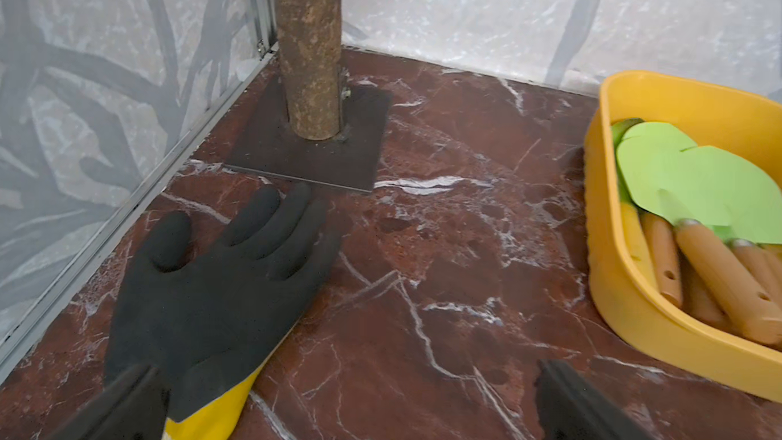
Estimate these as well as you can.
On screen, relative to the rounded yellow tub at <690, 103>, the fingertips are lower.
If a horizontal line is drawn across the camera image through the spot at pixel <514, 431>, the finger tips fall above it.
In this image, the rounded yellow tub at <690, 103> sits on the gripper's right.
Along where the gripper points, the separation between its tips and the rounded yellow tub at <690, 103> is 0.282 m.
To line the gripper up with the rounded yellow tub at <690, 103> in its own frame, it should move 0.322 m to the right and 0.025 m down.
